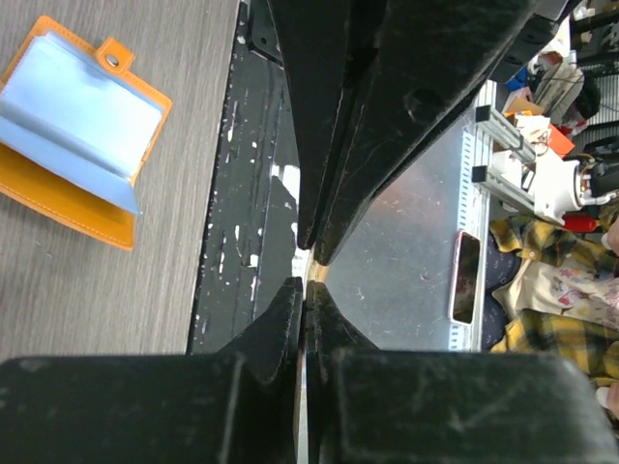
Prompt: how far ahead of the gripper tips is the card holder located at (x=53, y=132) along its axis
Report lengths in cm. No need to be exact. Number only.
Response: 15

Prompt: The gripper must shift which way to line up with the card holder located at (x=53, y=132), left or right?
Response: left

